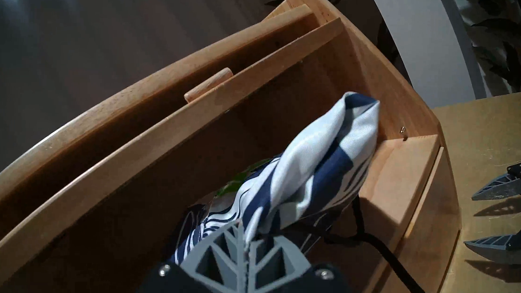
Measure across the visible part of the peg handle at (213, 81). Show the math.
Physical size ≈ 4.1 cm
Opposite edges: (185, 100), (231, 70)
Size in the image = sqrt((231 - 185)^2 + (100 - 70)^2) = 55 px
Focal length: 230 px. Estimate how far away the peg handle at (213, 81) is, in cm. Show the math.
Distance from the camera = focal length * physical size / size in the image = 230 * 4.1 / 55 = 17.1 cm
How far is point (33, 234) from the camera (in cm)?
10.0
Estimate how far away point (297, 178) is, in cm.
11.1
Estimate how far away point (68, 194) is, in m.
0.110
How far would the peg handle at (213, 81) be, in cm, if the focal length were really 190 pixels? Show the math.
Distance from the camera = focal length * physical size / size in the image = 190 * 4.1 / 55 = 14.2 cm
